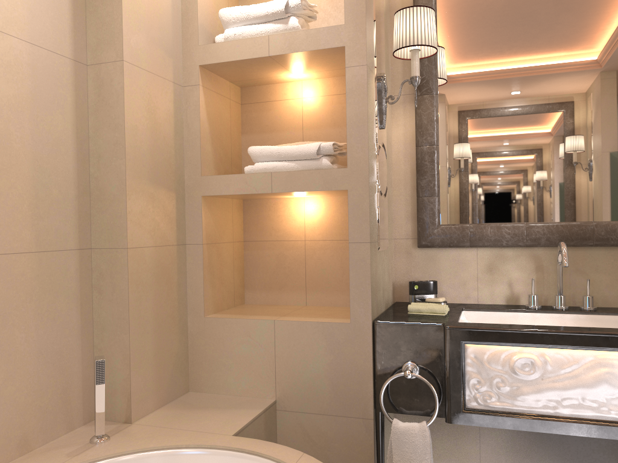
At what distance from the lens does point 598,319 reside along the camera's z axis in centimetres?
202

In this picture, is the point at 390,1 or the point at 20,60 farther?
the point at 390,1

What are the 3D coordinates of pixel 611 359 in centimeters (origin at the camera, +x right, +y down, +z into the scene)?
(94, 40, 166)

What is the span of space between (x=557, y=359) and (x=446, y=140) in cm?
101

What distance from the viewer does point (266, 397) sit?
2.07m

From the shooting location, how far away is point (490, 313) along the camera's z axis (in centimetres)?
214

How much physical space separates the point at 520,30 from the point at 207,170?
4.62ft

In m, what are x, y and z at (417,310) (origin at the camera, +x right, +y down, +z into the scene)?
(0.41, 0.30, 2.04)

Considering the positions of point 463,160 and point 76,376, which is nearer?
point 76,376

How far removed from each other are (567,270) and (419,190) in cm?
68

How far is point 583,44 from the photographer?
6.98ft

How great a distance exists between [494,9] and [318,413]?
1784 millimetres

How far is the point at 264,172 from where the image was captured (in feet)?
6.75

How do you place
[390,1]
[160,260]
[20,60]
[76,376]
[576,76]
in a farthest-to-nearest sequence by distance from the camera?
[390,1]
[576,76]
[160,260]
[76,376]
[20,60]

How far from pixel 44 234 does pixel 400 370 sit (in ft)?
4.16

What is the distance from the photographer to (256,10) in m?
2.07

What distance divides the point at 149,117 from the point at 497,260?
151 cm

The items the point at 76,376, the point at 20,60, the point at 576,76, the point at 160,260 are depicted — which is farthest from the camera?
the point at 576,76

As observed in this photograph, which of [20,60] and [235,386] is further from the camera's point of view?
[235,386]

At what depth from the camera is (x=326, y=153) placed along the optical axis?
203 centimetres

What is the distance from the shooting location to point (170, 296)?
206 centimetres

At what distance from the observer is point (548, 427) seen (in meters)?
1.70

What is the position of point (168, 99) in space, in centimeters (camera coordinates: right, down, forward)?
(-54, -51, 207)
